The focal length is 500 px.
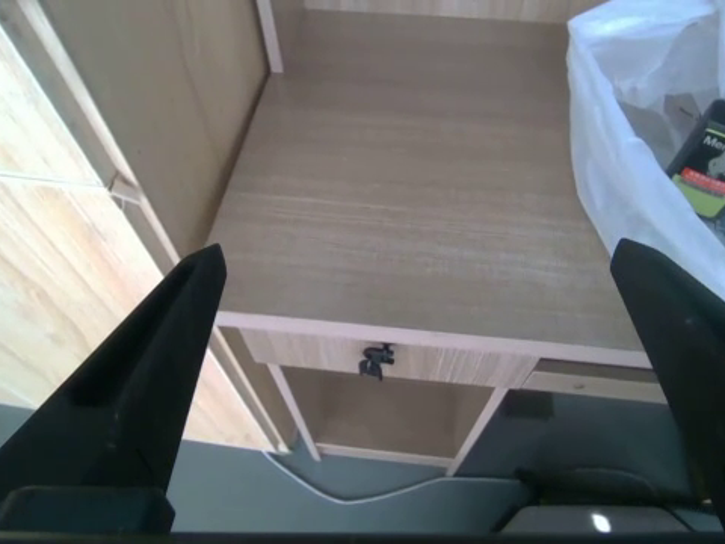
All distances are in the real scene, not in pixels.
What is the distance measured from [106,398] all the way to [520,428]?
106.8 centimetres

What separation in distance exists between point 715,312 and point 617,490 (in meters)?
1.07

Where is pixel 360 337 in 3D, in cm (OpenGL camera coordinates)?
(-0.2, -5.5, -41.3)

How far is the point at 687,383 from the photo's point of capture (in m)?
0.10

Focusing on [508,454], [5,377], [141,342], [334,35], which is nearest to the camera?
[141,342]

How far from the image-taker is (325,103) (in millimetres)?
558

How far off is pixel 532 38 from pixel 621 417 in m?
0.81

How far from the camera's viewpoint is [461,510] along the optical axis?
958 mm

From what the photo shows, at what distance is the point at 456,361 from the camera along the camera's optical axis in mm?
479

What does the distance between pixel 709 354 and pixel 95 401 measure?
11.0 centimetres

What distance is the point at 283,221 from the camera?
18.20 inches

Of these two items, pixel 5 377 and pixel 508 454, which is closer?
pixel 5 377

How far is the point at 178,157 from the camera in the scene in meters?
0.41

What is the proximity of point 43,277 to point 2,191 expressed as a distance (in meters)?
0.13

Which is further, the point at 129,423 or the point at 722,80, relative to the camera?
the point at 722,80

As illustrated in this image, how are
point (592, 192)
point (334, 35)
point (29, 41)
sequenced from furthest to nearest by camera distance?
1. point (334, 35)
2. point (592, 192)
3. point (29, 41)

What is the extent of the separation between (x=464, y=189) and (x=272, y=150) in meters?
0.20

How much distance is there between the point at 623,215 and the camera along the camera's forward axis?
40.1cm

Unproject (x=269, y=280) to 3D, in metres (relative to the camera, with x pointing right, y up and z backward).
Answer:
(-0.079, -0.007, -0.426)

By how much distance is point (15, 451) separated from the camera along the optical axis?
2.90 inches

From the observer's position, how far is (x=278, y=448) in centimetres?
96.4

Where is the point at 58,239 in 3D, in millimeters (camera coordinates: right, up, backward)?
(-246, 26, -404)

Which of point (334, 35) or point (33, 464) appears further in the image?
point (334, 35)
